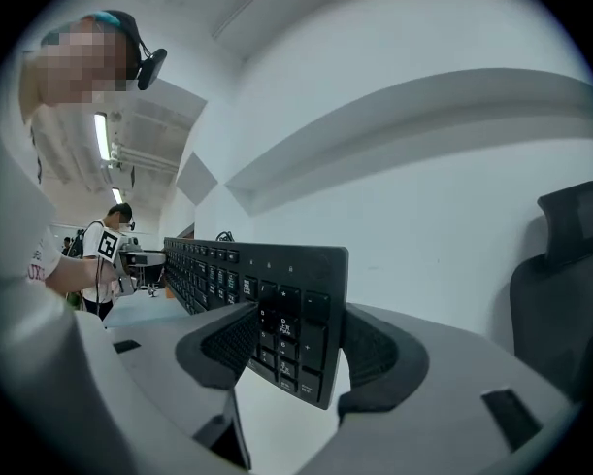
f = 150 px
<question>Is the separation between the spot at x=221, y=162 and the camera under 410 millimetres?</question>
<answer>no</answer>
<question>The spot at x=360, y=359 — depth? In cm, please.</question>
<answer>roughly 7.1 centimetres</answer>
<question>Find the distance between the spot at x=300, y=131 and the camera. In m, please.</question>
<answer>roughly 0.401 metres</answer>
